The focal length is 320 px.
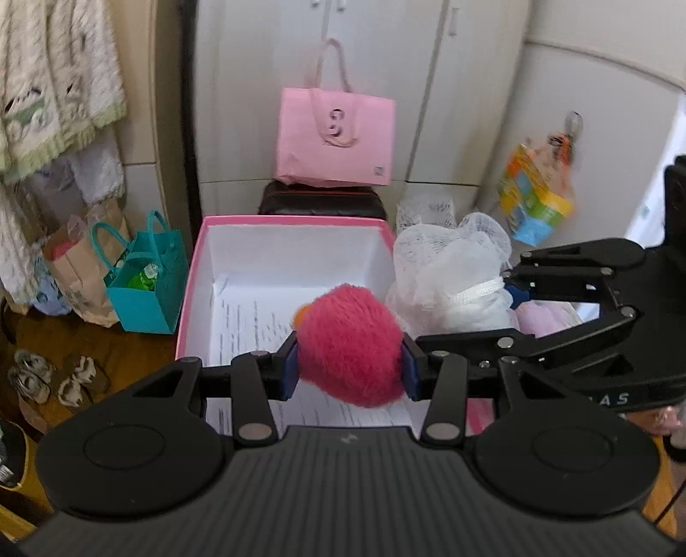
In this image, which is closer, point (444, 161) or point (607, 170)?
point (607, 170)

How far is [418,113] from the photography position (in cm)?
93.1

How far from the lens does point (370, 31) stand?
722 mm

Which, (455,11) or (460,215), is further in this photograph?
(460,215)

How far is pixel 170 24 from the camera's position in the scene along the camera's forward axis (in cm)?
69.6

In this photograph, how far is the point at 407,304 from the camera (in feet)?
0.50

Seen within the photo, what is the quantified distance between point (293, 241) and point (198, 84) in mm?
675

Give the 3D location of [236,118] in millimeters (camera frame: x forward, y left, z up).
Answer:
(802, 312, 415)

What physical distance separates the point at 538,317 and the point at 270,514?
1.363 feet

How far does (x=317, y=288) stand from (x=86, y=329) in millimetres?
1136

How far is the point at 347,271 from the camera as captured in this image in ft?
1.32

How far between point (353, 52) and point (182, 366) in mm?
919

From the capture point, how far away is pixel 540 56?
775 mm

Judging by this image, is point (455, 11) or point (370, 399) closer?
point (370, 399)

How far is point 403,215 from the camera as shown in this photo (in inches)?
47.22

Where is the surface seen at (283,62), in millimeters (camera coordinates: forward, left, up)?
(732, 171, 550)

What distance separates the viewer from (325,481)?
0.149ft

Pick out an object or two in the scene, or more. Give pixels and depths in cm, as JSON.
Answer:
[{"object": "dark case", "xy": [322, 204], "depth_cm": 85.2}, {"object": "pink plush ball", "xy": [350, 345], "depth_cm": 12.7}, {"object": "printed paper sheet", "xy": [245, 326], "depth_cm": 34.6}, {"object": "teal gift bag", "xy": [142, 296], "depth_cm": 71.4}, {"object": "pink tote", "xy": [337, 137], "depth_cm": 80.8}, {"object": "pink-rimmed white box", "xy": [195, 274], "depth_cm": 25.8}]
